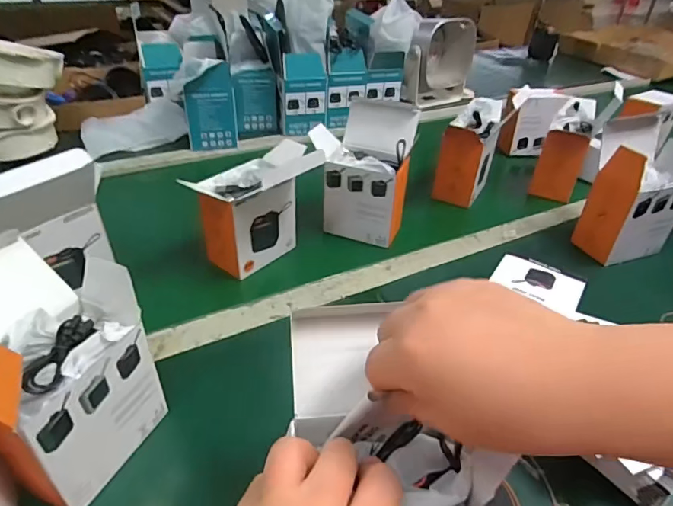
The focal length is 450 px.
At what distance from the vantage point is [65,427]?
29.1 cm

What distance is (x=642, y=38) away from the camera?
5.454ft

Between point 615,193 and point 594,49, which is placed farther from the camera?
point 594,49

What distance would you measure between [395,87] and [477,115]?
282 millimetres

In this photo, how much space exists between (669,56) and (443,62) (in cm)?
102.1

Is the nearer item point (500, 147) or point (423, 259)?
point (423, 259)

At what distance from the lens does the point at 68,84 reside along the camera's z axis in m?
0.96

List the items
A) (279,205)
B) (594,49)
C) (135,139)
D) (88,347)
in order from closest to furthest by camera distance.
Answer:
(88,347)
(279,205)
(135,139)
(594,49)

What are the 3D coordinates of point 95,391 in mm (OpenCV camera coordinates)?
(-164, 94, 306)

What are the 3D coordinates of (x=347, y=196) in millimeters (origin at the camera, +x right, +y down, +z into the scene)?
(14, -74, 588)

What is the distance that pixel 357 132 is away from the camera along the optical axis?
0.62m

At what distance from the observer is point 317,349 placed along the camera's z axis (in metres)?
0.28

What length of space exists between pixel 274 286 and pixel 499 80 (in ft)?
3.40

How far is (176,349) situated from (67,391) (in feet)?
0.55

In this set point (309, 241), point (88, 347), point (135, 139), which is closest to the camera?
point (88, 347)

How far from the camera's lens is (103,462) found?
0.33 metres

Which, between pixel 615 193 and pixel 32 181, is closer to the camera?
pixel 32 181

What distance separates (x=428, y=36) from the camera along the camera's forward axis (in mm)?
956

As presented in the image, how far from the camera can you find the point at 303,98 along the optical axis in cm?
85.6

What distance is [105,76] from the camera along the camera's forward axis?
0.95 metres

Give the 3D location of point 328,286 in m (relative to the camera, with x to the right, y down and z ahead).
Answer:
(-0.010, 0.039, 0.535)

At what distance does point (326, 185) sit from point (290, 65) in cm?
34.9

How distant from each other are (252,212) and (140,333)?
0.21 meters
